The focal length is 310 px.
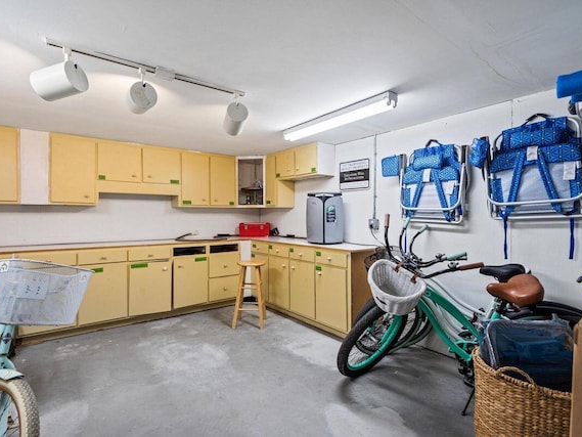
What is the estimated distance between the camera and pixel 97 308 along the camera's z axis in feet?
11.3

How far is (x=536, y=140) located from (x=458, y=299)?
1315 millimetres

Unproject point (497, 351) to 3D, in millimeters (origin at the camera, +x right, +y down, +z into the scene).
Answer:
(964, 621, 1463)

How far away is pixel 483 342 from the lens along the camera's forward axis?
1569mm

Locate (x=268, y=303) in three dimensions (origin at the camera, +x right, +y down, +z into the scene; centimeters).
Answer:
(-32, 120, 436)

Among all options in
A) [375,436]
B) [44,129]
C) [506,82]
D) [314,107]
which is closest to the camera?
[375,436]

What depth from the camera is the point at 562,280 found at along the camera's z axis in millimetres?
2272

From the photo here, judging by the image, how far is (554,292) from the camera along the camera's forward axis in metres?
2.30

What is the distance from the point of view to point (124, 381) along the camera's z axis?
2.43 m

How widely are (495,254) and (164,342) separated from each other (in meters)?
3.25

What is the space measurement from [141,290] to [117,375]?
4.42 ft

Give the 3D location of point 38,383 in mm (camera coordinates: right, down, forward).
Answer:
(-1992, 1296, 2373)

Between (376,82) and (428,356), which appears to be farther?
(428,356)

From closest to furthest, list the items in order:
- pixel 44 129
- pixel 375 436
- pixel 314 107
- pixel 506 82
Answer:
pixel 375 436
pixel 506 82
pixel 314 107
pixel 44 129

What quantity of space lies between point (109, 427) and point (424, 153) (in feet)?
10.7

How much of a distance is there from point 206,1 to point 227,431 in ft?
7.71

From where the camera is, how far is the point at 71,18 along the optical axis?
58.5 inches

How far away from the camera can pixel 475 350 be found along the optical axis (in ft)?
5.35

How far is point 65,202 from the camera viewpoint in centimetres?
352

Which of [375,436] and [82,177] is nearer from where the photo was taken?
[375,436]

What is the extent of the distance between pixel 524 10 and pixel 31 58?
8.87 feet

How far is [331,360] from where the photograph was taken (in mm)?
2817

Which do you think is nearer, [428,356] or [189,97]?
[189,97]
